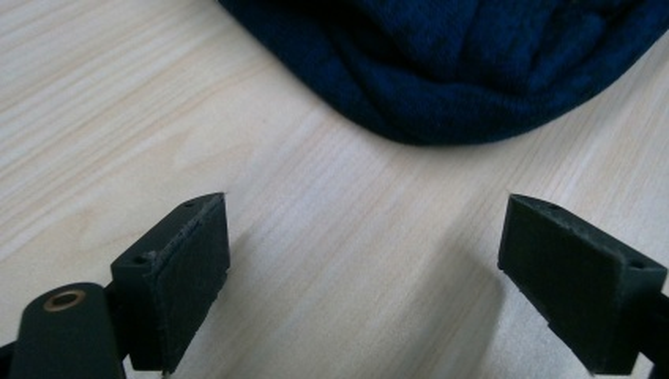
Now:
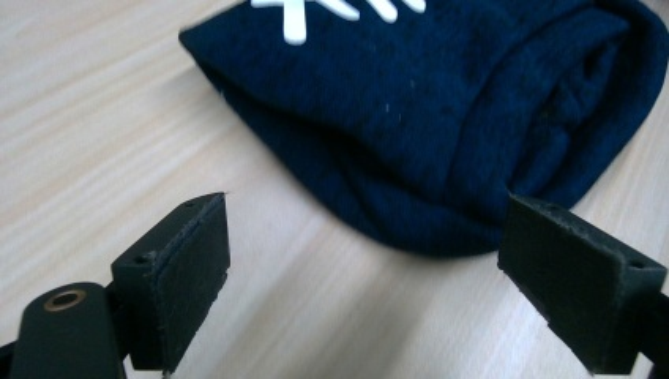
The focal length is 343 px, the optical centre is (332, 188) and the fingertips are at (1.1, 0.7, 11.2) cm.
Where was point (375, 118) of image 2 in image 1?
out of view
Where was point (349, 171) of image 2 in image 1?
[350, 55]
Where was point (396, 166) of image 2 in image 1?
[402, 37]
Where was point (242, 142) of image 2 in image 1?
[235, 43]
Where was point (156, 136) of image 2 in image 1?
[145, 37]
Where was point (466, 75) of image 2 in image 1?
out of view
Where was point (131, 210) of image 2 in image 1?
[117, 108]
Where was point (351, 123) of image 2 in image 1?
out of view
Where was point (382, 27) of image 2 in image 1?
out of view
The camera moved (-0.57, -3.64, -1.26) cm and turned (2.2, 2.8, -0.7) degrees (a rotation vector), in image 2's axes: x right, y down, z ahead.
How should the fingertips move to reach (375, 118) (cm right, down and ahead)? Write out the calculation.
Same point in image 1: out of view, so can't triangulate
Depth by eye ≈ 12.8 cm
Right of the camera = (x - centre x) · depth / focal length = (375 - 332) · 12.8 / 343 = 1.6 cm
Down from the camera = (y - centre y) · depth / focal length = (118 - 188) · 12.8 / 343 = -2.6 cm
Offset = (right, down, depth) - fingertips = (1.6, -2.6, 12.8) - (1.1, 0.7, 11.2) = (0.5, -3.3, 1.6) cm
Between the fingers? no
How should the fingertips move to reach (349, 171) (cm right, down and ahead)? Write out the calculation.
Same point in image 1: (350, 55)
Lens distortion: small
Corrected for the turn = (350, 55) rotated by (-2.2, -2.8, 0.7) degrees = (335, 70)
Shift in y = 70 - 171 = -101 px
Pixels from centre = 70 - 188 = -118 px
Depth = (focal length · move down - pixels from centre · move ahead) / shift = (343 · (-3.64) - (-118) · (-1.26)) / (-101) = (-1248.52 - 148.68) / (-101) = -1397.2 / (-101) = 13.8 cm
Right of the camera = (x - centre x) · depth / focal length = (349 - 332) · 13.8 / 343 = 0.7 cm
Down from the camera = (y - centre y) · depth / focal length = (171 - 188) · 13.8 / 343 = -0.7 cm
Offset = (right, down, depth) - fingertips = (0.7, -0.7, 13.8) - (1.1, 0.7, 11.2) = (-0.4, -1.4, 2.6) cm
Between the fingers? no
